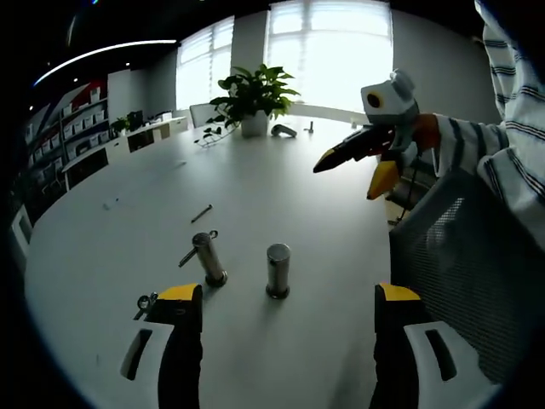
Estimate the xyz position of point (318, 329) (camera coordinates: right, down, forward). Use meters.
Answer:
(0.032, 0.118, 0.147)

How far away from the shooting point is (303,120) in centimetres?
138.2

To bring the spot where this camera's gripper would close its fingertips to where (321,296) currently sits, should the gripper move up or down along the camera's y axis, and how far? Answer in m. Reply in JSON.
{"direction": "down", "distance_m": 0.037}

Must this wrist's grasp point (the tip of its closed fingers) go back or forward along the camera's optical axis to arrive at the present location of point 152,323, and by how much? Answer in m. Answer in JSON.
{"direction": "back", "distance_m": 0.062}

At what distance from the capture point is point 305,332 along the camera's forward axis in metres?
0.14

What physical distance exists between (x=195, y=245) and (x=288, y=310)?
0.365 feet

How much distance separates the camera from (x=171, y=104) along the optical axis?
3.03 m

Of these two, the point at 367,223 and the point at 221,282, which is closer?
the point at 221,282

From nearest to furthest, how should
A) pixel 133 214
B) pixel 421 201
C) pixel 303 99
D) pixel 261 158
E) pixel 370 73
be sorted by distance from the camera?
1. pixel 421 201
2. pixel 133 214
3. pixel 261 158
4. pixel 370 73
5. pixel 303 99

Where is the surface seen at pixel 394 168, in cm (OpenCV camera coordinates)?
(11.5, -4.3, 16.3)

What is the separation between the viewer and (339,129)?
113.3 centimetres

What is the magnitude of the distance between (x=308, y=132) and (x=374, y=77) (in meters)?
1.66

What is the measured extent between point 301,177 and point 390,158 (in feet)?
0.86

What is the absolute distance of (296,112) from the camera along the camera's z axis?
7.234ft

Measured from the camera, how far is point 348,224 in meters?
0.28

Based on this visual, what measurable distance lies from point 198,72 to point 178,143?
3084 millimetres

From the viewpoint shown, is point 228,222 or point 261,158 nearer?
point 228,222

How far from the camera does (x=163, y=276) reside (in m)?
0.18

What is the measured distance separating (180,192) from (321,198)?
0.30m

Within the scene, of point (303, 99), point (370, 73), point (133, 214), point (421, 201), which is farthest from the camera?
point (303, 99)

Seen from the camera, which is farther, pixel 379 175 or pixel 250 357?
pixel 379 175

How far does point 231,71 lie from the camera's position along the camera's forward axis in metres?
2.16

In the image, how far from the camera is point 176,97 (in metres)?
2.90

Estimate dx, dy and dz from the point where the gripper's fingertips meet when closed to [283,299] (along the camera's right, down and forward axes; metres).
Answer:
(-0.005, 0.038, 0.060)

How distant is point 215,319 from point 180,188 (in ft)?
1.03

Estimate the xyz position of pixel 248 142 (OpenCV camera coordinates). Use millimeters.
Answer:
(-151, -270, 693)

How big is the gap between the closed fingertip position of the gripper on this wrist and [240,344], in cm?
8.2
